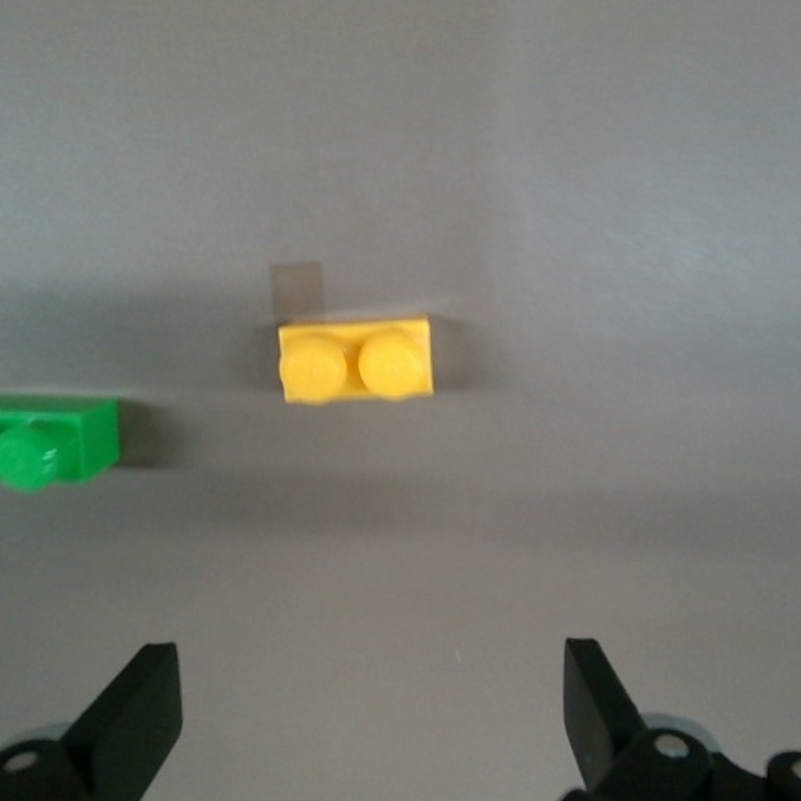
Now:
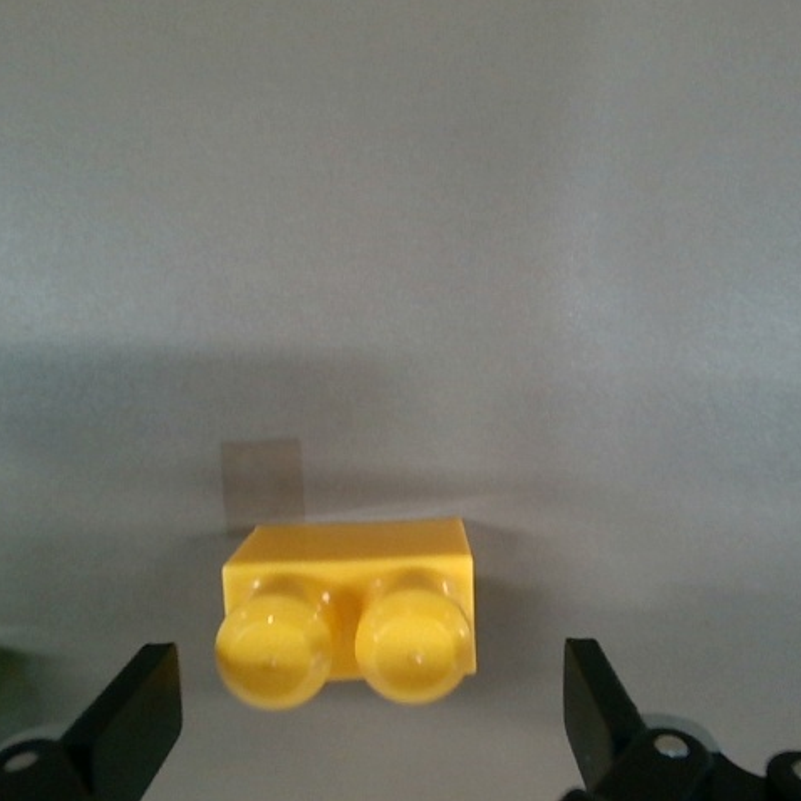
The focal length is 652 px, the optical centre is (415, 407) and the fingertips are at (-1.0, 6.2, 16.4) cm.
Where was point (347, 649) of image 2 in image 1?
[355, 372]
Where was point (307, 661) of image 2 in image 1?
[332, 368]
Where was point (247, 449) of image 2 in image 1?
[285, 270]
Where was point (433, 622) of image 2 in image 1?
[405, 351]
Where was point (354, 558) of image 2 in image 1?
[357, 326]
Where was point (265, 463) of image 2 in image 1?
[298, 279]
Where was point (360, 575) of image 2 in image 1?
[361, 333]
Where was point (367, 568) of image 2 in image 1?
[365, 330]
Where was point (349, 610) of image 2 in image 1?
[355, 354]
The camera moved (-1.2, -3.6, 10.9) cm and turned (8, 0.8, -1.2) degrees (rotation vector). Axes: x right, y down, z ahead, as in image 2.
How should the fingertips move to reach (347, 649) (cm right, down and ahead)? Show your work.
In image 1: (355, 372)
Lens distortion: small
Corrected for the turn = (355, 372) rotated by (-8, -0.8, 1.2) degrees = (345, 462)
Parallax in y = 462 - 649 = -187 px
Pixels from centre = 462 - 407 = 55 px
Depth = (focal length × move down - pixels from centre × move ahead) / parallax = (652 × (-3.6) - 55 × 10.9) / (-187) = (-2347.2 - 599.5) / (-187) = -2946.7 / (-187) = 15.8 cm
Right of the camera = (x - centre x) × depth / focal length = (347 - 415) × 15.8 / 652 = -1.6 cm
Down from the camera = (y - centre y) × depth / focal length = (649 - 407) × 15.8 / 652 = 5.9 cm
From the fingertips = (right, down, depth) - fingertips = (-1.6, 5.9, 15.8) - (-1.0, 6.2, 16.4) = (-0.6, -0.3, -0.6) cm
Between the fingers? yes
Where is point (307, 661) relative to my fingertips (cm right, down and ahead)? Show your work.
In image 1: (332, 368)
Lens distortion: small
Corrected for the turn = (332, 368) rotated by (-8, -0.8, 1.2) degrees = (322, 457)
Parallax in y = 457 - 661 = -204 px
Pixels from centre = 457 - 407 = 50 px
Depth = (focal length × move down - pixels from centre × move ahead) / parallax = (652 × (-3.6) - 50 × 10.9) / (-204) = (-2347.2 - 545) / (-204) = -2892.2 / (-204) = 14.2 cm
Right of the camera = (x - centre x) × depth / focal length = (307 - 415) × 14.2 / 652 = -2.4 cm
Down from the camera = (y - centre y) × depth / focal length = (661 - 407) × 14.2 / 652 = 5.5 cm
From the fingertips = (right, down, depth) - fingertips = (-2.4, 5.5, 14.2) - (-1.0, 6.2, 16.4) = (-1.4, -0.7, -2.2) cm
Between the fingers? yes
